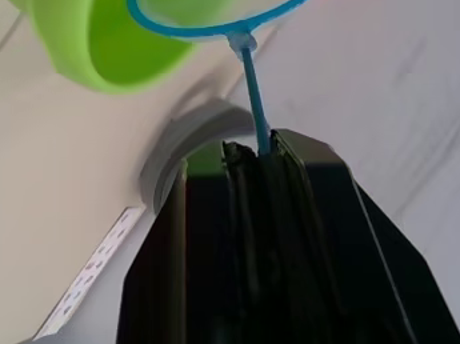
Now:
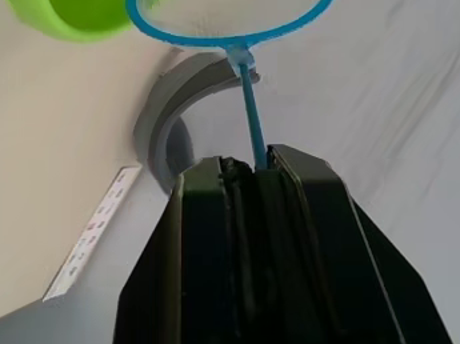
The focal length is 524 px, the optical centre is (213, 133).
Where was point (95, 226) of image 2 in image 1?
[93, 265]
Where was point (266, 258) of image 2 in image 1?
on the gripper
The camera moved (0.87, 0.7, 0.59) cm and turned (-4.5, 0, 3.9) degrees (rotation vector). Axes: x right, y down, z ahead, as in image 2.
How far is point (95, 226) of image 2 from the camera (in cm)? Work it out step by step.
Match in image 1: (93, 265)
Lens distortion: small
Without the rotation = (93, 265) rotated by (4.5, 0, -3.9) degrees = (103, 230)
Parallax in x = 103 - 95 = 8 px, too small to triangulate
Estimated depth ≈ 65.9 cm
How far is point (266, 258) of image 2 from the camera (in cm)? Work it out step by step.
Match in image 1: it moves with the camera, so can't triangulate
Estimated depth ≈ 6.8 cm
